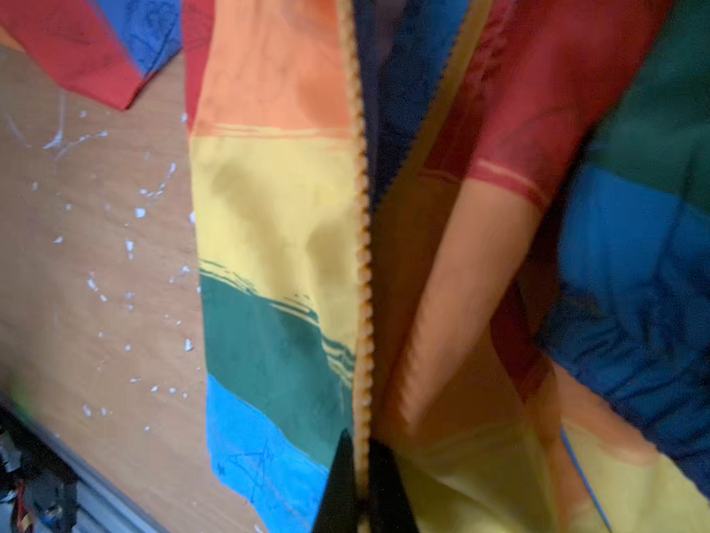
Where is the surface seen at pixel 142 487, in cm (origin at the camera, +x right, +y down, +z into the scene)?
(-17.1, 16.7, 26.5)

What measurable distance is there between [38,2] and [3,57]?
10.6 cm

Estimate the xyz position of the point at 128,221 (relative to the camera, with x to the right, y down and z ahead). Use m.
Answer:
(-0.155, -0.029, 0.221)

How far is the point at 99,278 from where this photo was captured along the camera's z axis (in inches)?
9.69

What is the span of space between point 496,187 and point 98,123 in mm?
261

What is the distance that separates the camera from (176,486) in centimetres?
24.5

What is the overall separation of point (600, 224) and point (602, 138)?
20 millimetres

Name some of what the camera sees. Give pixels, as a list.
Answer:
- yellow zipper (360, 275)

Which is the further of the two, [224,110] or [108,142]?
[108,142]

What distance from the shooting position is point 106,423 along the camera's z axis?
0.273 m

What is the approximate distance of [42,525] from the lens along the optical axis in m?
0.327

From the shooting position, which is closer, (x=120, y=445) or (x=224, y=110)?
(x=224, y=110)

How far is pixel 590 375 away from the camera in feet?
0.298

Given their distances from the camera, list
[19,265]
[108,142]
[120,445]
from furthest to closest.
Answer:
[19,265] > [120,445] > [108,142]

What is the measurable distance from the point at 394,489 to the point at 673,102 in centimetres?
10.2

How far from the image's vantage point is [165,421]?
0.238 metres

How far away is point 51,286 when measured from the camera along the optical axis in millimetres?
276

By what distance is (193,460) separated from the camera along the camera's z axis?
23.2 centimetres
